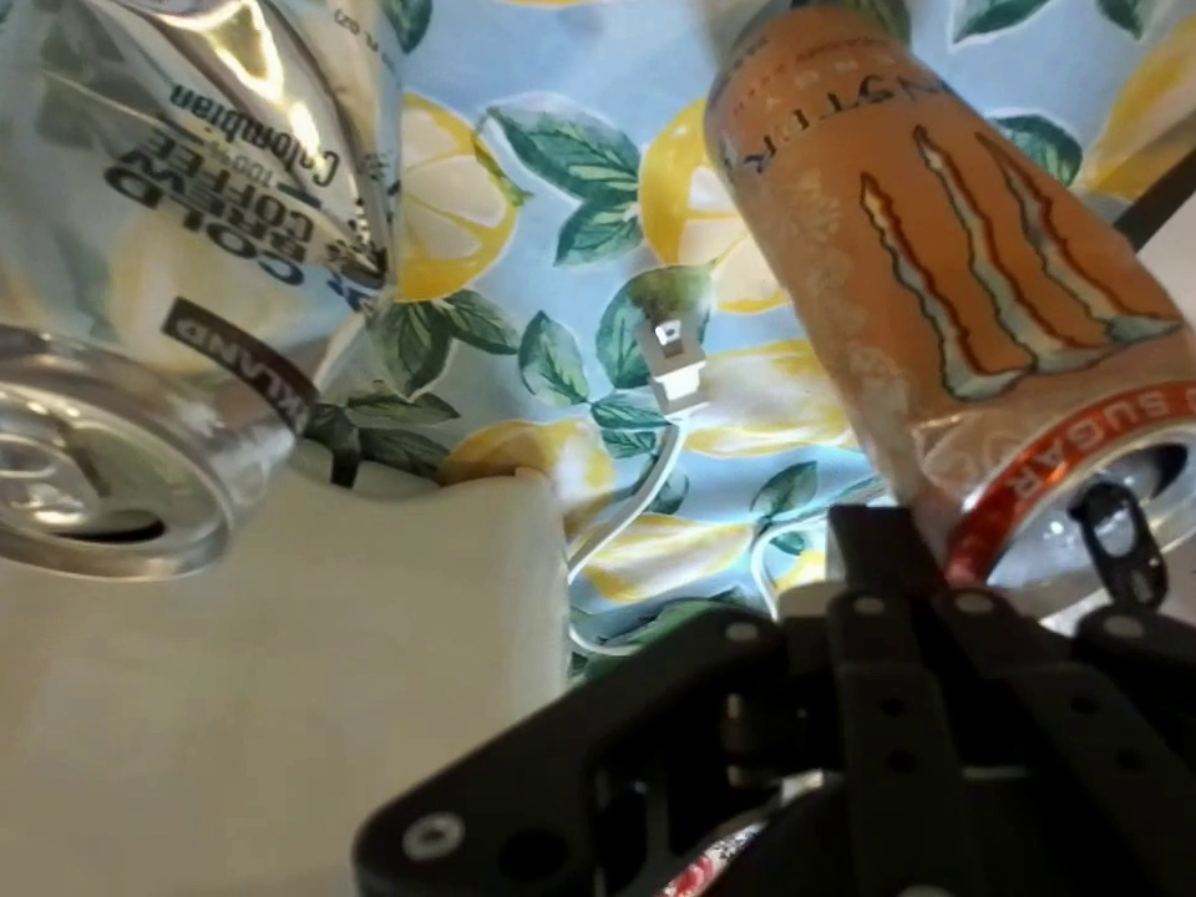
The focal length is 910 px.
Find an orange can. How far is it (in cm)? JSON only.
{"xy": [1012, 356], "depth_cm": 15.1}
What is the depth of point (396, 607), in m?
0.301
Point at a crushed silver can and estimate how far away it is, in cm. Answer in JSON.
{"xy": [153, 263], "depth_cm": 15.2}
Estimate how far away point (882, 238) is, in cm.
17.3
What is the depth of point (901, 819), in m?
0.079
